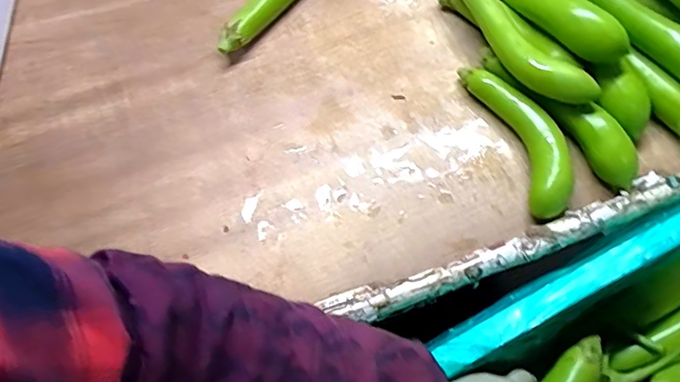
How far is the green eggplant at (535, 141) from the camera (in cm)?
61.0
